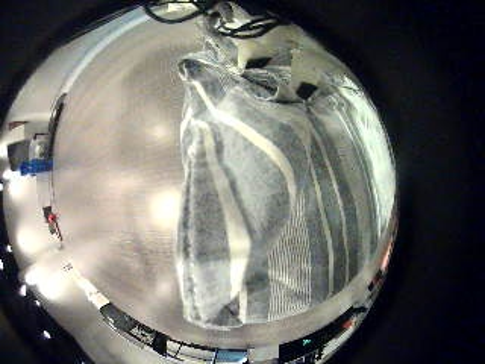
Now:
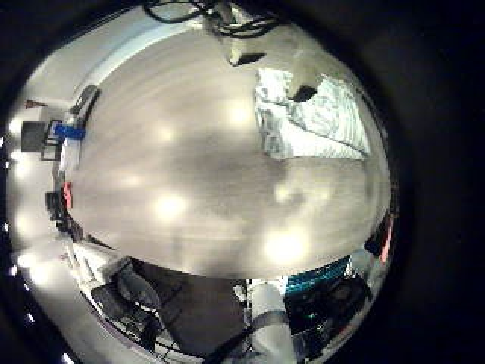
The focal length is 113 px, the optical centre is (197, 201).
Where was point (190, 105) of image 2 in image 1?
[131, 137]
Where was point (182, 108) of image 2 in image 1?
[118, 147]
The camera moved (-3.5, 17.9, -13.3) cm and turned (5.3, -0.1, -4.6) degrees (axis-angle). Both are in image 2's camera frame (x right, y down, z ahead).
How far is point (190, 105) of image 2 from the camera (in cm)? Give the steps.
Match in image 1: (131, 137)
Lens distortion: too large to triangulate
Estimated depth: about 21.9 cm
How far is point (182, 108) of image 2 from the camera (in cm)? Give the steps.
Match in image 1: (118, 147)
Lens distortion: too large to triangulate
Estimated depth: about 22.6 cm
